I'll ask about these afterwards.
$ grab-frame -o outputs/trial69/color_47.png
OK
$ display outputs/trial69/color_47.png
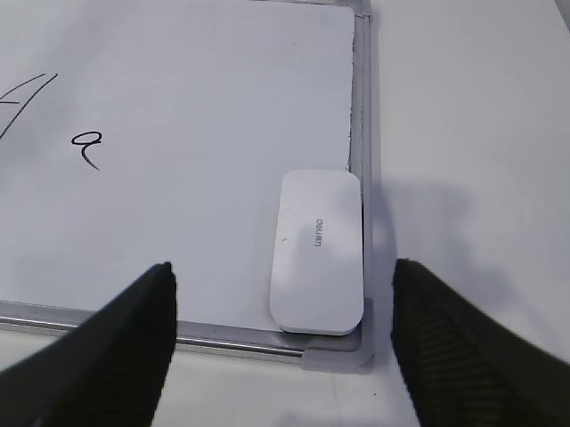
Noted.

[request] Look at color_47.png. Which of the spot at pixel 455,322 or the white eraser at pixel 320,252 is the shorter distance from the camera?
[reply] spot at pixel 455,322
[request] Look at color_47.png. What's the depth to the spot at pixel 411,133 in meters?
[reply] 0.425
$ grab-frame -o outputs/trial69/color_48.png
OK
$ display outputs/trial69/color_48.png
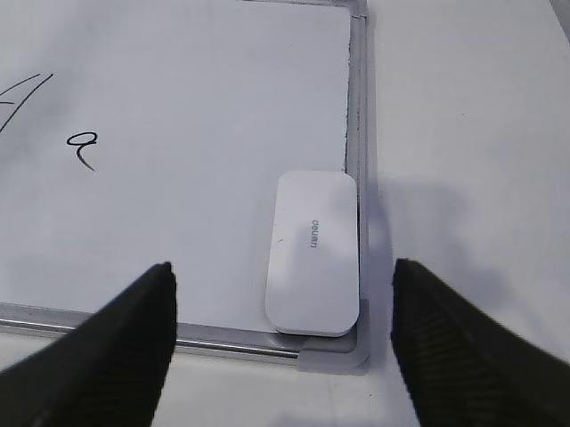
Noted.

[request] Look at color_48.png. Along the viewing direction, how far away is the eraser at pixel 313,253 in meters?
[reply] 0.303
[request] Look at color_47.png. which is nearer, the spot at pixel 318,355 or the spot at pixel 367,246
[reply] spot at pixel 318,355
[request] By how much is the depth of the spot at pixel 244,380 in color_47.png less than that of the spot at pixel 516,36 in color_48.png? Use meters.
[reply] 0.227
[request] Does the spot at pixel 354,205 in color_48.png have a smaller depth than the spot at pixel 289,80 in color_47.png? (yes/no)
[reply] yes
